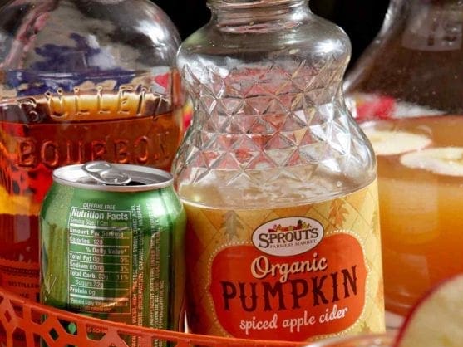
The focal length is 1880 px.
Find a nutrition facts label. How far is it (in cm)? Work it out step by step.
Position in the image: (100, 258)
Endpoints: (98, 204), (102, 312)
Apparent size = sqrt((102 - 98)^2 + (312 - 204)^2) = 108 px
True size: about 4.9 cm
Distance = focal length * true size / apparent size = 1880 * 4.9 / 108 = 85.3 cm
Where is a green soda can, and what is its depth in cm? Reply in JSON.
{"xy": [111, 274], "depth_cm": 84.5}
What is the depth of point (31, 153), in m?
0.901
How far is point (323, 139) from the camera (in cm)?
88.8
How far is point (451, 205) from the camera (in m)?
0.914
